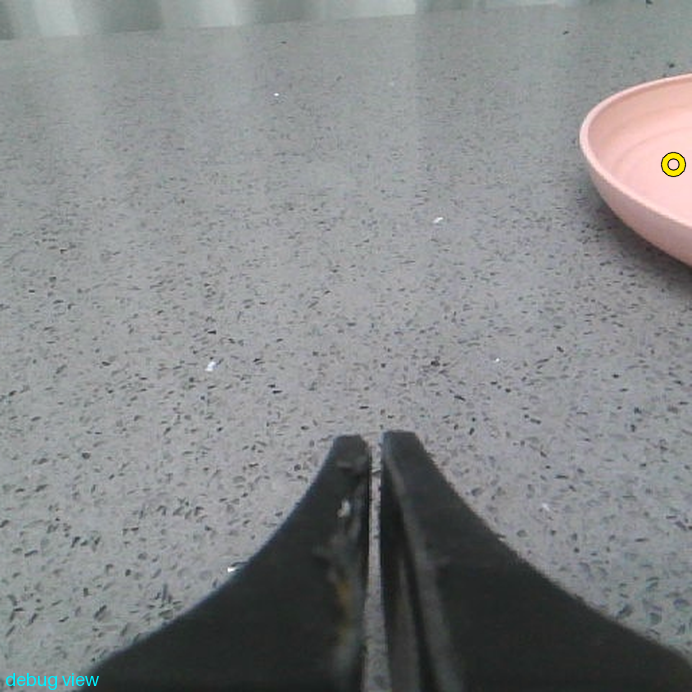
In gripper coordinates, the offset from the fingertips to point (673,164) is 14 centimeters right, 2 centimeters up and 22 centimeters forward.
